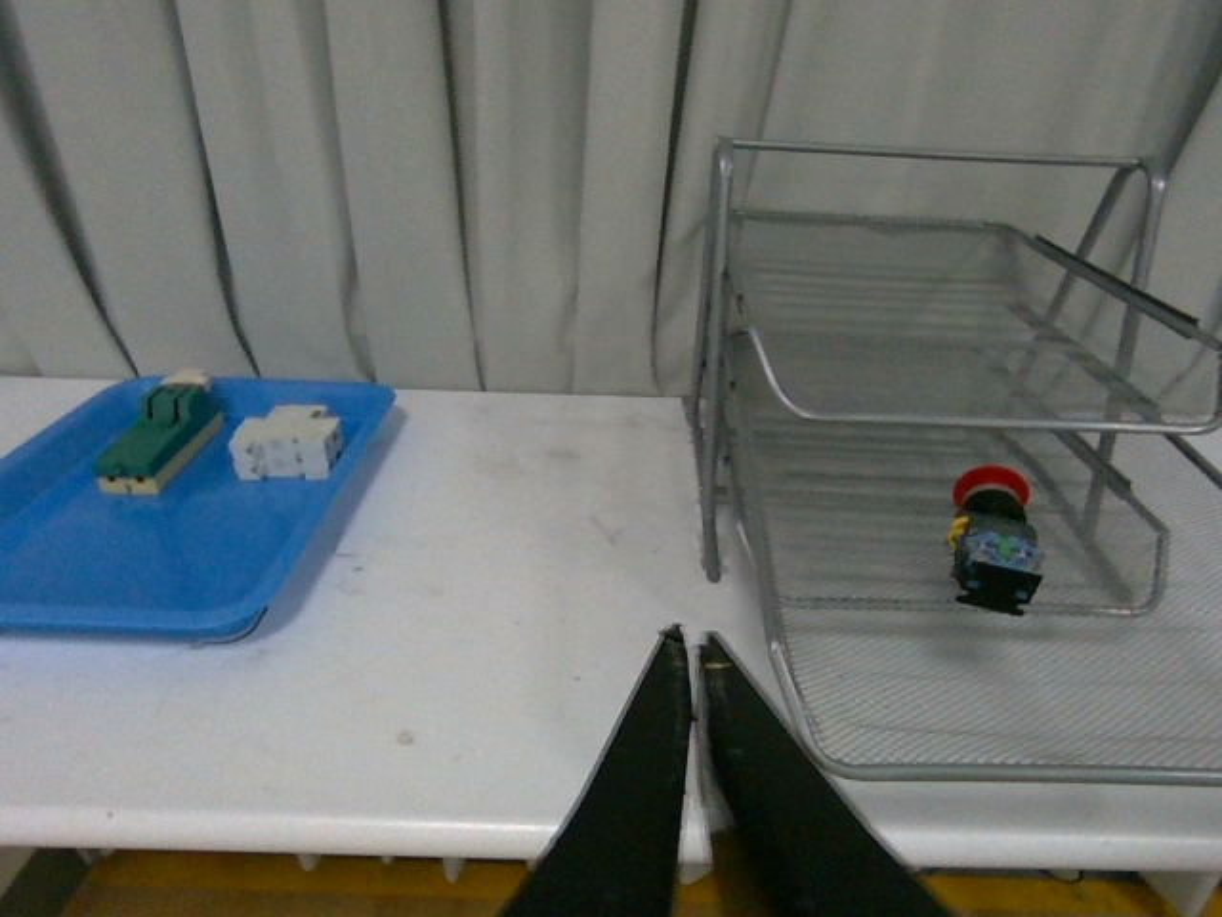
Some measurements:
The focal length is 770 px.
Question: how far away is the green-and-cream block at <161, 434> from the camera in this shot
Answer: That's 60.8 centimeters.

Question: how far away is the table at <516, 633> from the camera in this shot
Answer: That's 46.7 centimeters.

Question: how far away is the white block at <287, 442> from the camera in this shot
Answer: That's 58.2 centimeters.

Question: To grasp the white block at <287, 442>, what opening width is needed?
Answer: Just about 8.4 centimeters.

